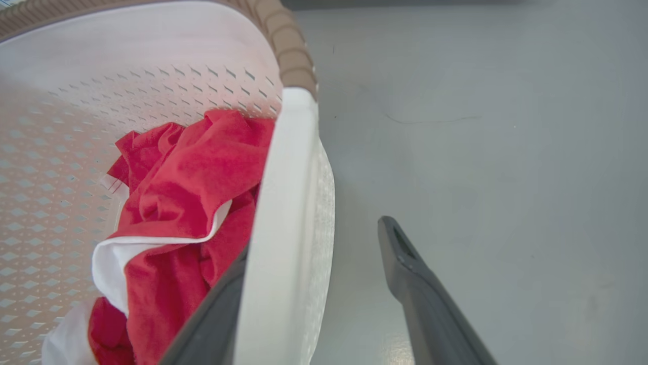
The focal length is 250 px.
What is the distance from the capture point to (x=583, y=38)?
0.236m

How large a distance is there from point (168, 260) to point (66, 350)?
0.082 metres

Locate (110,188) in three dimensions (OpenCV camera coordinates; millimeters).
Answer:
(-220, -14, 251)

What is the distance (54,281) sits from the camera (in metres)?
0.218

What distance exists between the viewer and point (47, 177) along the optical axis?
0.211 m

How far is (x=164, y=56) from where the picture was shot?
0.514 feet

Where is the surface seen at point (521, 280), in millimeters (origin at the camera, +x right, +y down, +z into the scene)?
(172, 69, 214)

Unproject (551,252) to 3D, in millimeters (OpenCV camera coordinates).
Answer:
(205, 46, 220)

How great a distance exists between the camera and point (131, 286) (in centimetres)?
14.6

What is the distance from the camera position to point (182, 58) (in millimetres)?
157

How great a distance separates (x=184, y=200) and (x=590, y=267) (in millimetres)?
333

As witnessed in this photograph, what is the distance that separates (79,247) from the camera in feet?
0.774

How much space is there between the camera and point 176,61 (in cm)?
16.0

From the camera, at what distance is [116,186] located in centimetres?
25.6
